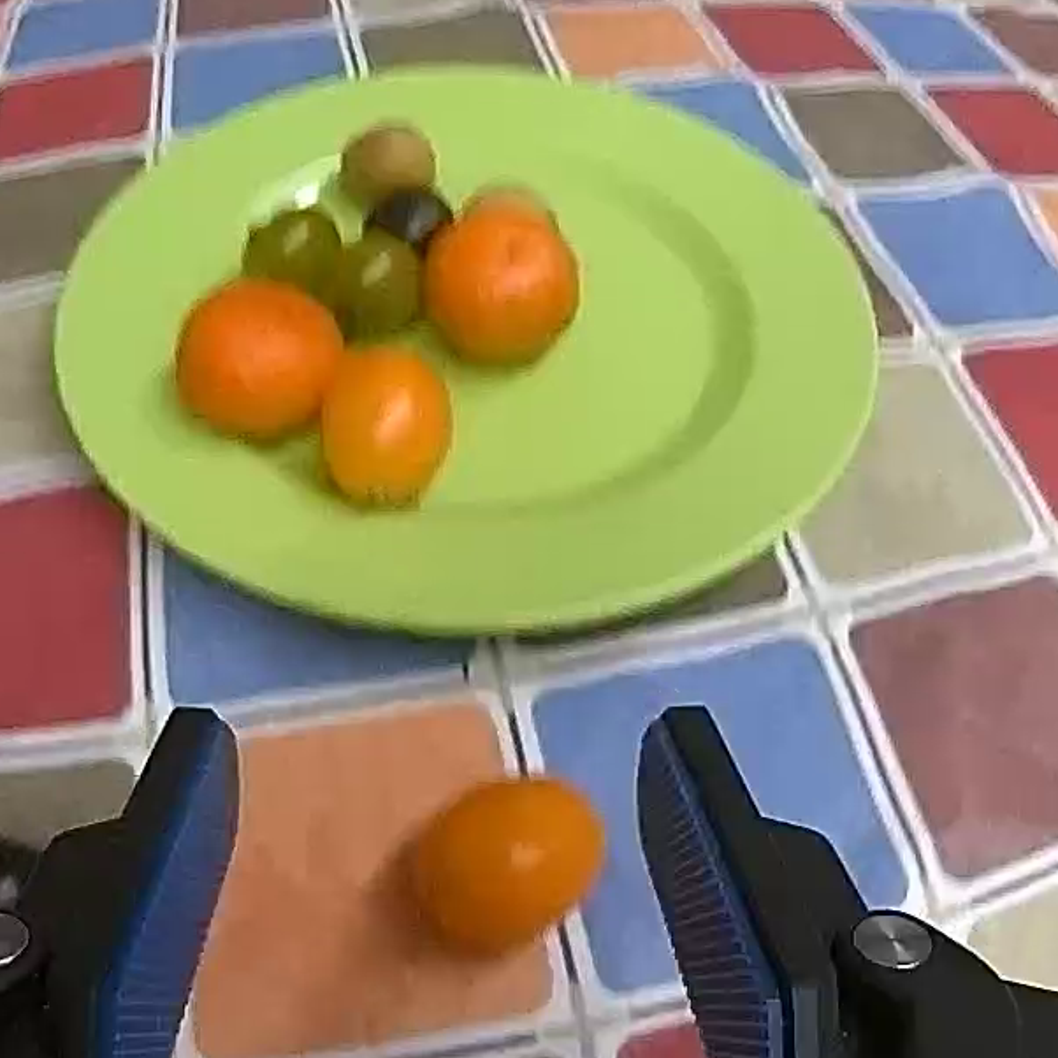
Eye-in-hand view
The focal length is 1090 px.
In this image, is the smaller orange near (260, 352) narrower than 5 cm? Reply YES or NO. YES.
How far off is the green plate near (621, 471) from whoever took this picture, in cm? 26.0 cm.
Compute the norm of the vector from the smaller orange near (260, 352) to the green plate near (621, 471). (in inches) 3.6 in.
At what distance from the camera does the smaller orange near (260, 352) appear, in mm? 246 mm.
